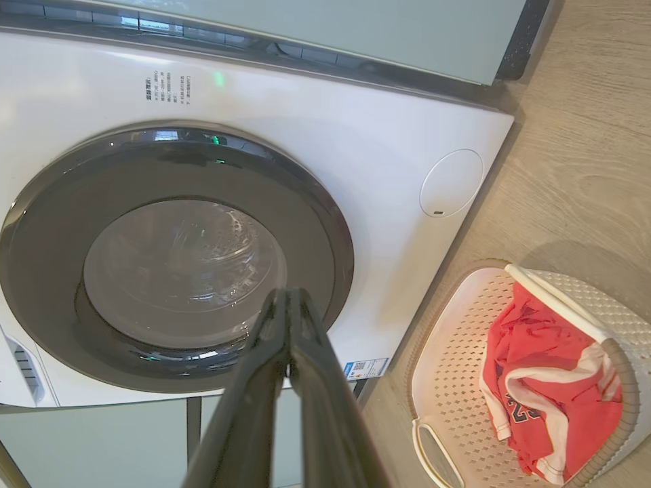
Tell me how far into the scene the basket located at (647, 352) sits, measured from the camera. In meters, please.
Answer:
0.321
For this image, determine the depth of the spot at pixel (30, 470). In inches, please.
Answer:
25.8
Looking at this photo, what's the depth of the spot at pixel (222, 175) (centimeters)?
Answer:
39.1
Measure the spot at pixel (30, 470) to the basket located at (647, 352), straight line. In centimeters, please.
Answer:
109.1
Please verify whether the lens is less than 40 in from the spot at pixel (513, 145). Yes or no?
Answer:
yes
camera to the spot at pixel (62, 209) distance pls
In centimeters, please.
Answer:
36.1
